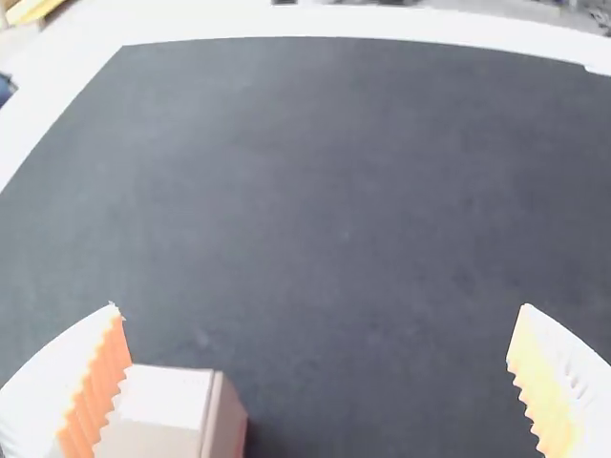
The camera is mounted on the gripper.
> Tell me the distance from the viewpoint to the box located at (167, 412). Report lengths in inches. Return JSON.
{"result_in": 14.2}
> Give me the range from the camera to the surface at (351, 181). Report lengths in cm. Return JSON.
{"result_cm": 63.4}
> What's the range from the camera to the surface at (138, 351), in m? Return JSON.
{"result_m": 0.505}
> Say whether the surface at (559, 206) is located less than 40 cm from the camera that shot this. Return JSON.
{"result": false}
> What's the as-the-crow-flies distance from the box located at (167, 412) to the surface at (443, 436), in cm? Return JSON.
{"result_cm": 23.1}
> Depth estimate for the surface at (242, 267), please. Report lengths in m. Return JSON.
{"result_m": 0.565}
